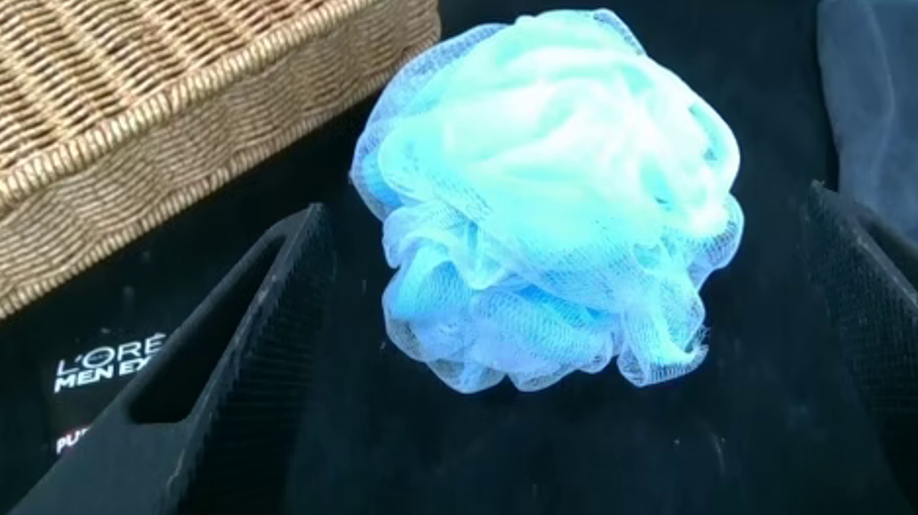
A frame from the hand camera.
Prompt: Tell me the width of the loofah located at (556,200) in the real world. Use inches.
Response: approx. 5.0 in

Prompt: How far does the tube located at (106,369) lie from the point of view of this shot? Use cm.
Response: approx. 23.6 cm

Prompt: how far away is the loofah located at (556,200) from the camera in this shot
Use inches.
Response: approx. 7.5 in

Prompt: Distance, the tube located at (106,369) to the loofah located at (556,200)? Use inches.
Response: approx. 7.2 in

